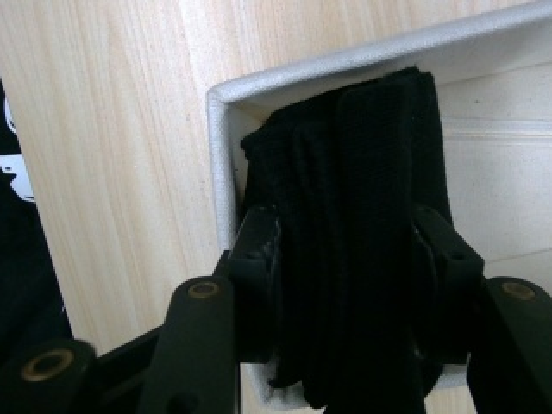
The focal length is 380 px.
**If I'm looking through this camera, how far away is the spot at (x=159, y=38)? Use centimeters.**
About 20.3 cm.

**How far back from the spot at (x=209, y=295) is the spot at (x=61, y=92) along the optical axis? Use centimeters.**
About 14.6 cm.

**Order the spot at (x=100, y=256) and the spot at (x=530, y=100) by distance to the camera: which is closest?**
The spot at (x=530, y=100).

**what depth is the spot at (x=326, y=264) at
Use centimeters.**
About 9.0 cm.

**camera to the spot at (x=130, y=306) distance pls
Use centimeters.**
About 23.0 cm.

